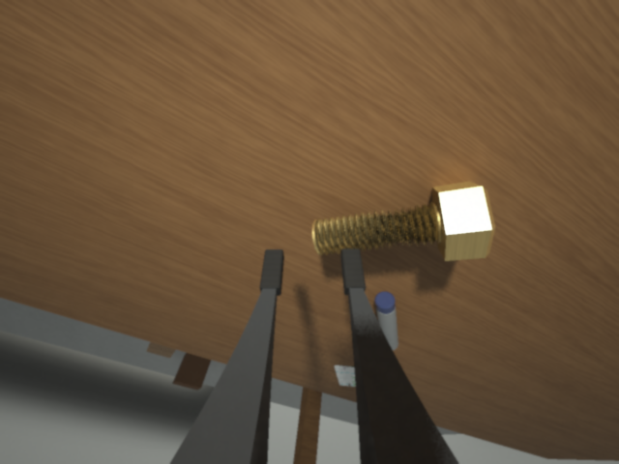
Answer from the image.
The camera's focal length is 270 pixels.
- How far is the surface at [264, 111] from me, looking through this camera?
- 11 centimeters
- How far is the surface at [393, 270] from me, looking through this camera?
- 18 centimeters
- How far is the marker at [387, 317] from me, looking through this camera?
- 20 centimeters
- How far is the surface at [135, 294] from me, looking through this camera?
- 26 centimeters
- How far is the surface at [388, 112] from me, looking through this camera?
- 11 centimeters
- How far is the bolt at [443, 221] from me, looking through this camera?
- 11 centimeters
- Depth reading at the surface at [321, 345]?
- 30 centimeters
